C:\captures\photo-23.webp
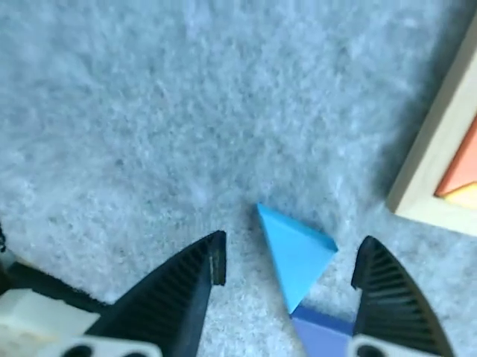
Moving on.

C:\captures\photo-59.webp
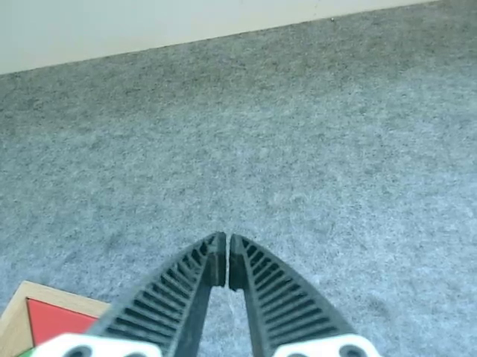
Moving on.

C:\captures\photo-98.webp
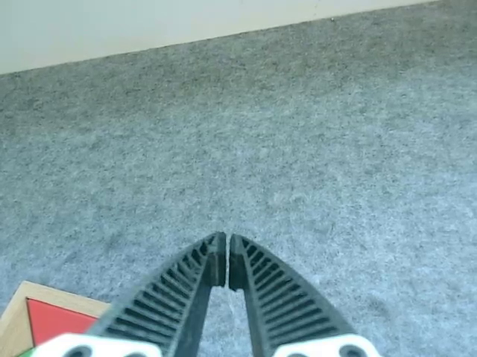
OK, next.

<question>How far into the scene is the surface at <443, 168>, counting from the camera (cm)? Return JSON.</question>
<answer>{"answer_cm": 23.7}</answer>
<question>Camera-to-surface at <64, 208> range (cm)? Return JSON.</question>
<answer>{"answer_cm": 26.5}</answer>
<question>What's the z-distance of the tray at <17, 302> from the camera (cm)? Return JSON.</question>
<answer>{"answer_cm": 21.6}</answer>
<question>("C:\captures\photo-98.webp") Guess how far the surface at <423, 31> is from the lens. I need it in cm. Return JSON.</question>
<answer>{"answer_cm": 32.5}</answer>
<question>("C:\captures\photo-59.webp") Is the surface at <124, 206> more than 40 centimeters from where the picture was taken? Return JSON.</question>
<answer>{"answer": false}</answer>
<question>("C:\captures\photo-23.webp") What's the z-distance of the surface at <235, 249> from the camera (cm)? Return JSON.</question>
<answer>{"answer_cm": 13.1}</answer>
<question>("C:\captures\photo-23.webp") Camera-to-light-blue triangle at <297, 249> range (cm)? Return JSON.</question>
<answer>{"answer_cm": 12.1}</answer>
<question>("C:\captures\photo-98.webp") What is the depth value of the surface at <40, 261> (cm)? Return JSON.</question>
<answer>{"answer_cm": 24.1}</answer>
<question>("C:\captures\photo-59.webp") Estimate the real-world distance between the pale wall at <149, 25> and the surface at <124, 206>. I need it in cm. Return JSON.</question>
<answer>{"answer_cm": 20.7}</answer>
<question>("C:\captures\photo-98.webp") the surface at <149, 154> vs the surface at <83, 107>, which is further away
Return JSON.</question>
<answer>{"answer": "surface at <83, 107>"}</answer>
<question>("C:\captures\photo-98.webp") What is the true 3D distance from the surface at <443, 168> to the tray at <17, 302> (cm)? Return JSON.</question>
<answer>{"answer_cm": 29.8}</answer>
